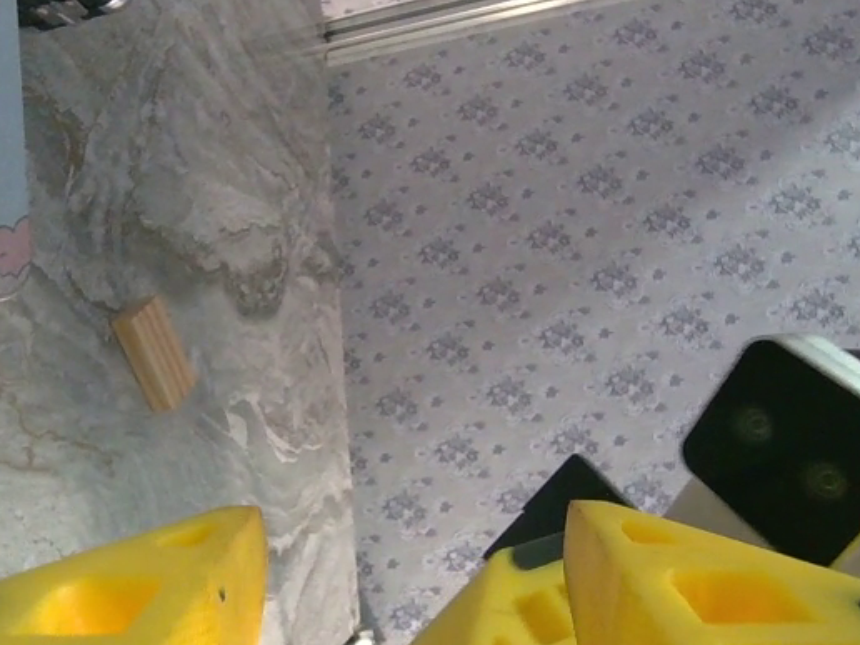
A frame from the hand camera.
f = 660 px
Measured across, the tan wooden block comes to 31 millimeters.
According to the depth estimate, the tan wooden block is 369 millimeters from the camera.
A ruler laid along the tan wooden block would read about 62 millimeters.
